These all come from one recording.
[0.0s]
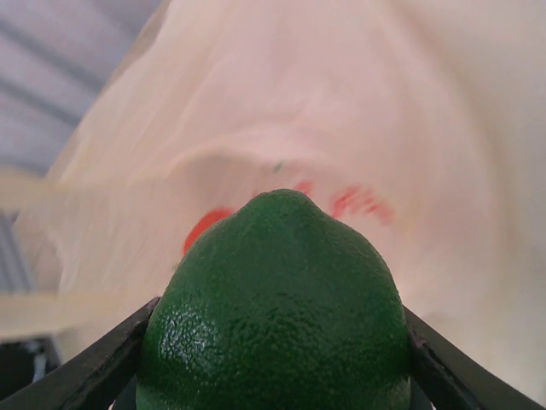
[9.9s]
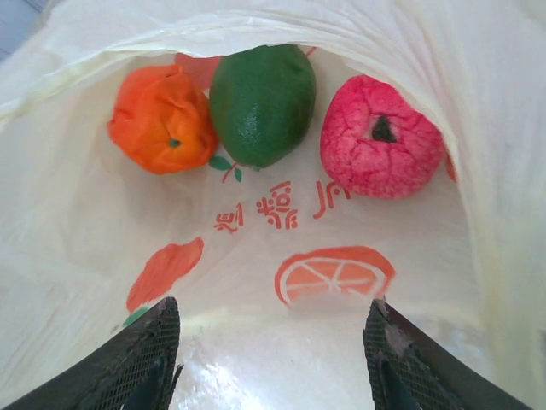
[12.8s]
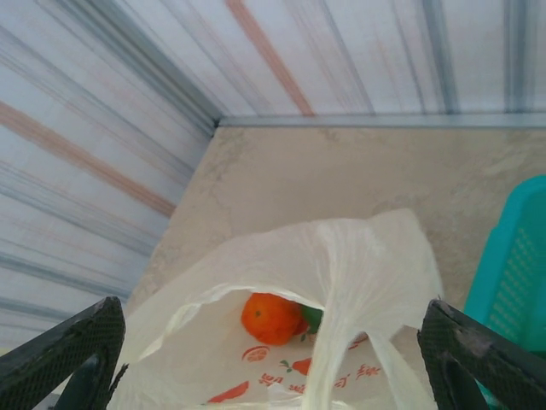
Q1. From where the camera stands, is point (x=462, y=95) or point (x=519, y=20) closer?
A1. point (x=519, y=20)

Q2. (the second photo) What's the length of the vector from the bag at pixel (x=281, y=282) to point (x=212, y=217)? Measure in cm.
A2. Around 7.2cm, point to point.

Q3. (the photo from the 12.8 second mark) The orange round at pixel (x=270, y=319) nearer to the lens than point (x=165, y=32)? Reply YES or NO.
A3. YES

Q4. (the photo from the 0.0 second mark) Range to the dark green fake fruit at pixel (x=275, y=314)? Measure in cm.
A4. The camera is 6.7cm from the dark green fake fruit at pixel (x=275, y=314).

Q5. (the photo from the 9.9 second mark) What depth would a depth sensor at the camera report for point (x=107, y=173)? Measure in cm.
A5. The camera is 30.4cm from point (x=107, y=173).

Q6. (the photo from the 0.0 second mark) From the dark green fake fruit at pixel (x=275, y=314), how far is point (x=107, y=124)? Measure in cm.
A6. About 48.4cm.

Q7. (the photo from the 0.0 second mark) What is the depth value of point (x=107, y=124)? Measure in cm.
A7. Estimated at 47.2cm.

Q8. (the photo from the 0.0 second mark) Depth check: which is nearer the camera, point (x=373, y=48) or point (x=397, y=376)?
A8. Point (x=397, y=376) is the nearer one.

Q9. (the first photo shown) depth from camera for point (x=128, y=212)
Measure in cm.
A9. About 39.9cm.

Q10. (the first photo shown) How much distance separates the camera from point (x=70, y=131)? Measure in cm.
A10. It's roughly 58.0cm from the lens.

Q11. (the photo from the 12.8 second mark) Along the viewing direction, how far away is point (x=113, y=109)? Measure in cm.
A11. Around 69.7cm.

